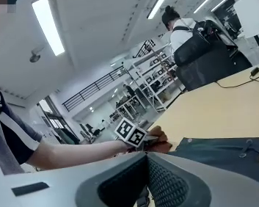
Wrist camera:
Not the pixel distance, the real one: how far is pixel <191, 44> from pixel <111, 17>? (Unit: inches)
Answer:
92.9 inches.
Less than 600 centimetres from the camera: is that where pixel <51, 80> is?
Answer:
Yep.
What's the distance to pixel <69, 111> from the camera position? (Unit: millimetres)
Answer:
4035 millimetres.
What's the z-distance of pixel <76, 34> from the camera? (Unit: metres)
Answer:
2.142 metres.
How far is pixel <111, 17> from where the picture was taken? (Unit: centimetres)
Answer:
224.7 centimetres.
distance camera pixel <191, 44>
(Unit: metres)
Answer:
0.752 metres.
